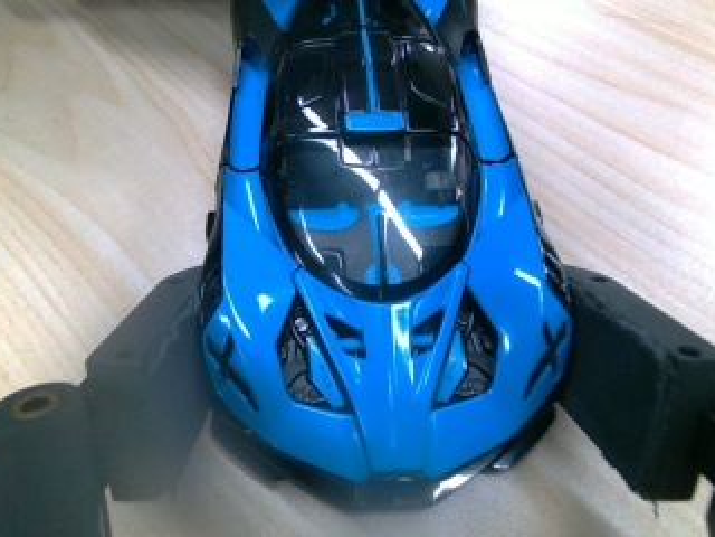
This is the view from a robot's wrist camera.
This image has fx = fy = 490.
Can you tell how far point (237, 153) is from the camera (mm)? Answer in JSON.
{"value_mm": 95}
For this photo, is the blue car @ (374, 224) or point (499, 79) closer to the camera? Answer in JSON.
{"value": "blue car @ (374, 224)"}
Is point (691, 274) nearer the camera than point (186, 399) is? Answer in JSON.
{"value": false}
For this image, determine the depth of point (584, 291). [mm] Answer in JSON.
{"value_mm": 81}
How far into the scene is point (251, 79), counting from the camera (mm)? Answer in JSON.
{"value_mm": 99}
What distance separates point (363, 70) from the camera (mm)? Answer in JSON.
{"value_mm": 101}
